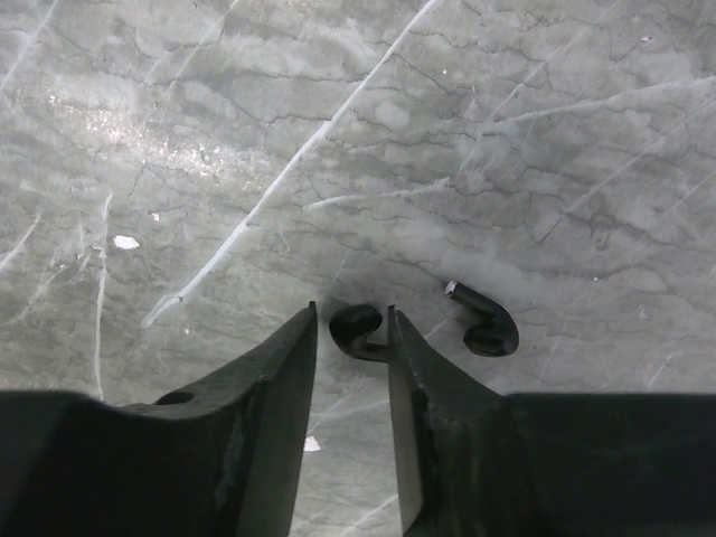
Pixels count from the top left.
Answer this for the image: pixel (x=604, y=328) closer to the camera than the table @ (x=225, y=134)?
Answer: no
